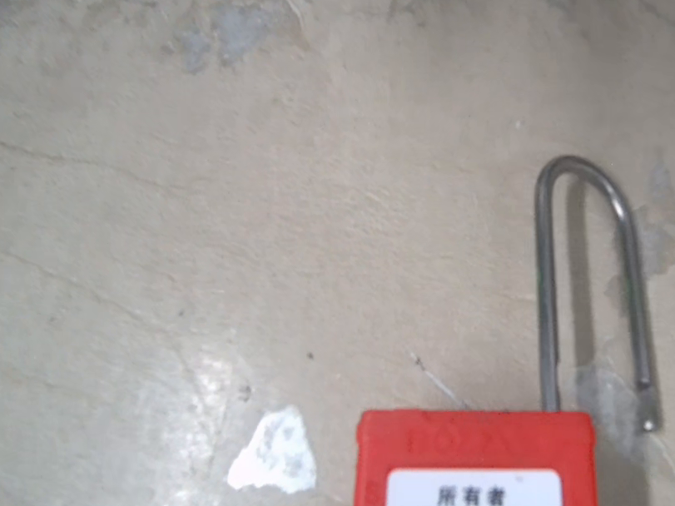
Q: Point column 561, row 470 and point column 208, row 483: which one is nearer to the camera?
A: point column 561, row 470
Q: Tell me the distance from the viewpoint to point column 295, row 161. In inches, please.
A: approx. 5.8 in
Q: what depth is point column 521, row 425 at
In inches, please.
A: approx. 3.3 in
